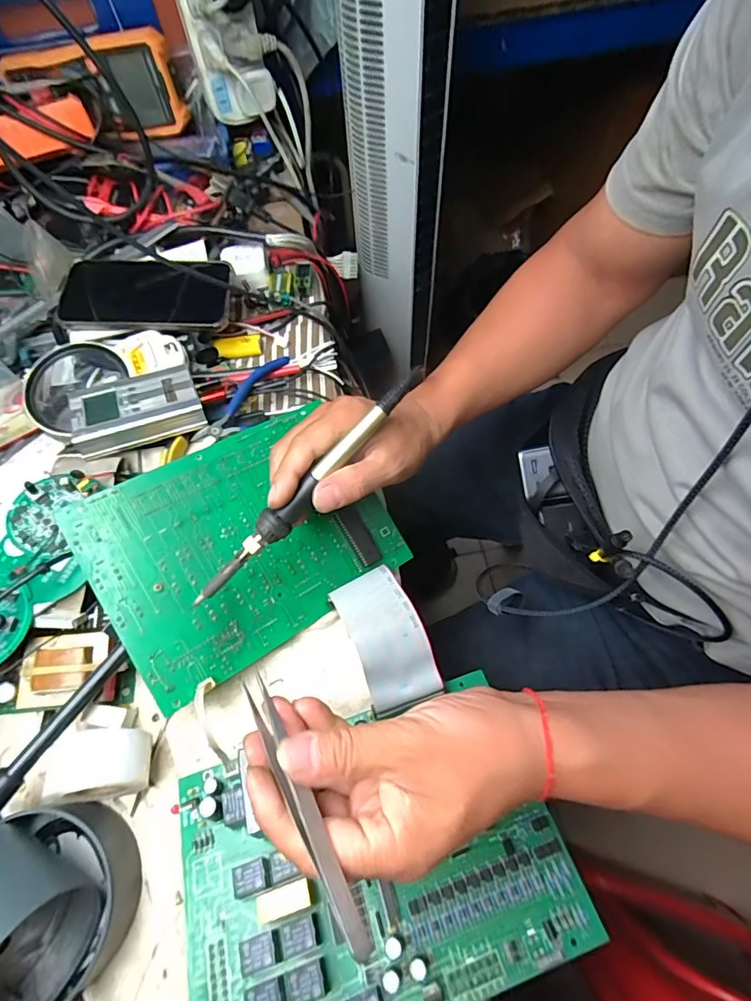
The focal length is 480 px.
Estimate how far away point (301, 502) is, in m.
0.32
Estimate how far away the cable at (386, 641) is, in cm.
34.5
